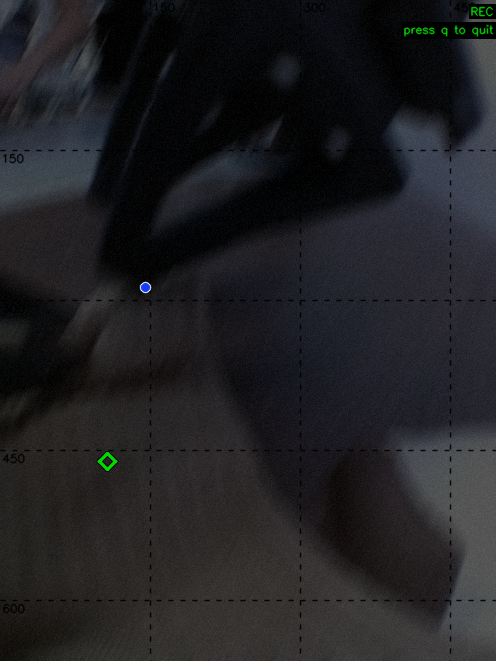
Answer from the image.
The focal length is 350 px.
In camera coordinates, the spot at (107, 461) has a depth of 3 in.
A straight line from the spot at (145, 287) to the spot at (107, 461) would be 2 in long.
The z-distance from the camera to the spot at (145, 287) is 4 in.
